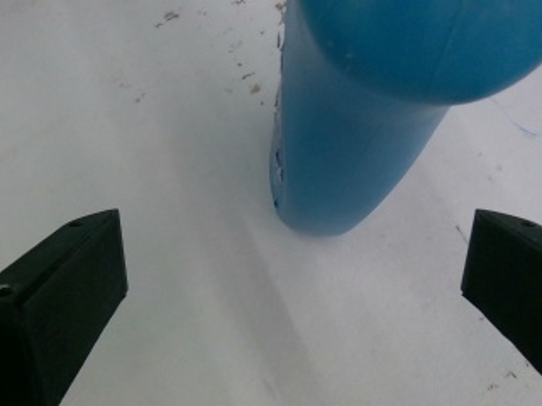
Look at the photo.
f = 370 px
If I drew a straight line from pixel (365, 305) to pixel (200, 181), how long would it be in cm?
About 11cm.
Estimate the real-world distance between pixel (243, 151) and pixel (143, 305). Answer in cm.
The distance is about 10cm.
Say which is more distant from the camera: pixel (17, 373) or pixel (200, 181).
It would be pixel (200, 181).
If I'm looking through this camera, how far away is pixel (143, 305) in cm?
Close to 18cm.
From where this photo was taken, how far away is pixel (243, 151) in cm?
About 20cm from the camera.
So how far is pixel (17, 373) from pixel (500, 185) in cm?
Around 22cm.
